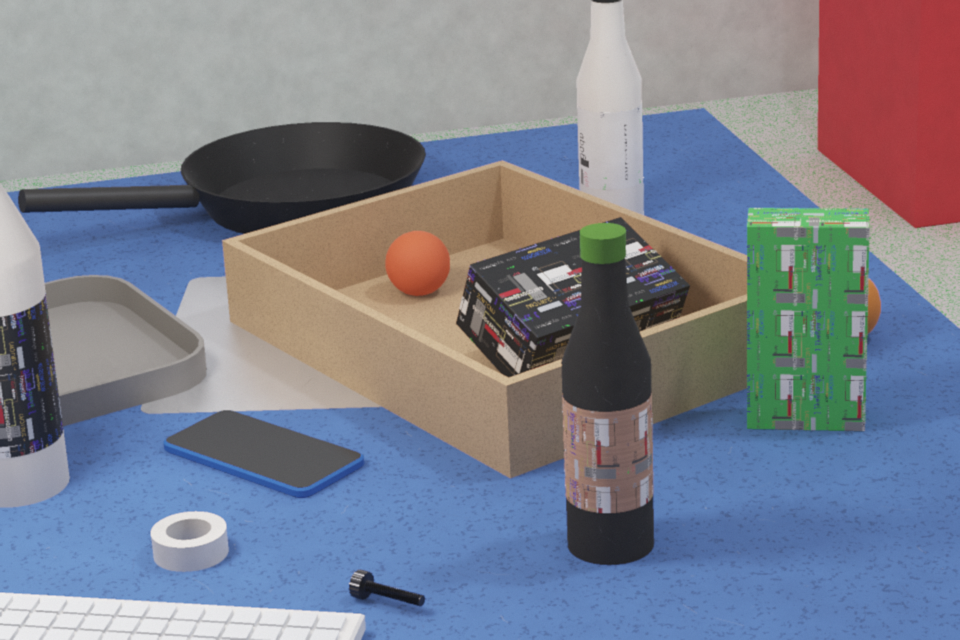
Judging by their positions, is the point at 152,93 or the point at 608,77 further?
the point at 152,93

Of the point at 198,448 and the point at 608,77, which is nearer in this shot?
the point at 198,448

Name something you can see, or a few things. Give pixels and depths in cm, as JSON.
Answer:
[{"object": "phone", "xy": [264, 453], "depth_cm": 170.6}, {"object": "ball", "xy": [417, 263], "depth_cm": 196.0}]

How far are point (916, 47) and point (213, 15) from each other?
1.584 metres

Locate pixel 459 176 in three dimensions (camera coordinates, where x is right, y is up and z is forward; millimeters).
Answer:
(-19, 130, 2062)

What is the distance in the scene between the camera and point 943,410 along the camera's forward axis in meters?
1.741

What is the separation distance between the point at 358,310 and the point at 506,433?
193 millimetres

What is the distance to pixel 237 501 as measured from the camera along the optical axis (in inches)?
65.10

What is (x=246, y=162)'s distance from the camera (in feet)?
7.555

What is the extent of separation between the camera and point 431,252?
1.964 metres

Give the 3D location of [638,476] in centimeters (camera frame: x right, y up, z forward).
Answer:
(10.6, -10.5, 152.3)

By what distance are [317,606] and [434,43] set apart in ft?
12.410

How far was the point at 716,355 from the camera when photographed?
5.777ft

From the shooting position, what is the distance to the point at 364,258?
2.023 m

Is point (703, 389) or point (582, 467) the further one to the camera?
point (703, 389)

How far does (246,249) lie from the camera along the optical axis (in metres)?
1.915

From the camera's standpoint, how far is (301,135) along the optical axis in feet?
7.629

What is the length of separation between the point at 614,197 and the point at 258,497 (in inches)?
23.44
